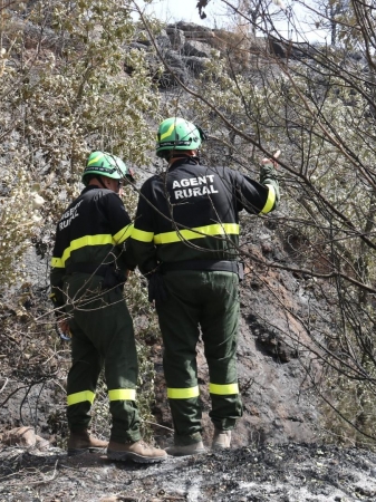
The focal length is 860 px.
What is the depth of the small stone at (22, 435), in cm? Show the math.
Opposite edges: (0, 438), (39, 438)
Actual size ≈ 29.0 cm
Size in the image = 39 - 0 = 39 px
Distance from the camera = focal length · actual size / size in the image = 860 · 29.0 / 39 = 639.5 cm
